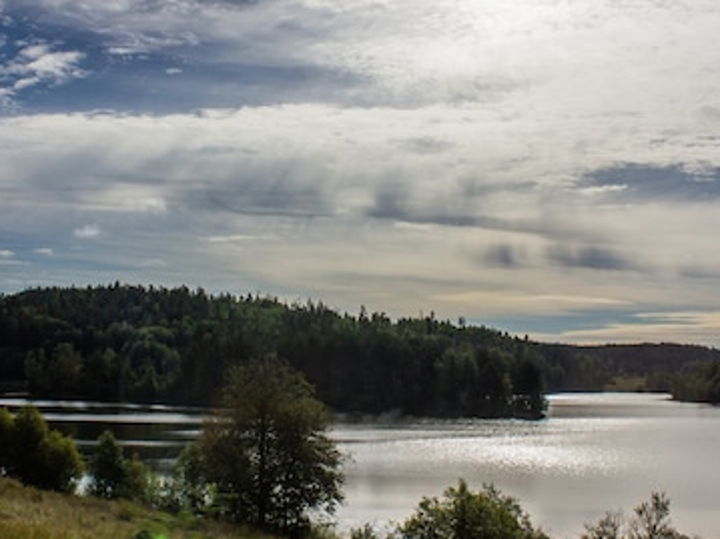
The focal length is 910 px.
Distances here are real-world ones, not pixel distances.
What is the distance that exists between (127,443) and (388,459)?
22.6m

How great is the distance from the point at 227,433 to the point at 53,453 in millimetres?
15642

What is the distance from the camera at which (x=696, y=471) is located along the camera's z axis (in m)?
67.7

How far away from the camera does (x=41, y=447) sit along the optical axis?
160ft

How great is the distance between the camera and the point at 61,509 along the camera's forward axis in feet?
85.8

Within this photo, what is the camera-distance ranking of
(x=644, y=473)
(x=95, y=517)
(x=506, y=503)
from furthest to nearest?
(x=644, y=473)
(x=506, y=503)
(x=95, y=517)

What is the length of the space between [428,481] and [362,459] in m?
12.4

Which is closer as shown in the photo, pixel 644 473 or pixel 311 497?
pixel 311 497

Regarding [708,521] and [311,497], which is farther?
[708,521]

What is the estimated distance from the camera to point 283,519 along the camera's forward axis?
123 feet

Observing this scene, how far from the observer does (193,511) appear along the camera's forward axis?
7334mm

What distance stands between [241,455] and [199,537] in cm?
3279

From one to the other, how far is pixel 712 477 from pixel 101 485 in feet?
136

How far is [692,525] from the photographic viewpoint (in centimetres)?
4587

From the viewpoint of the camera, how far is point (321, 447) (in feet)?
126

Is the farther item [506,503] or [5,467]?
[5,467]

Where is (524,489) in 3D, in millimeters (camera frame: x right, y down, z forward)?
(9937, 13382, 56464)

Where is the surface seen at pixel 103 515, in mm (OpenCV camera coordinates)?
(-7596, 7289, 27076)

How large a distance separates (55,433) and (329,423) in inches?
762

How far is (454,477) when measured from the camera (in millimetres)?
60507

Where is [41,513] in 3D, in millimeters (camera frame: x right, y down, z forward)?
(-7920, 6073, 22683)

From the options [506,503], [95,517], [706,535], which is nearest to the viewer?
[95,517]

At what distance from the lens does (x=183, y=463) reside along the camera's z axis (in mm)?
43442
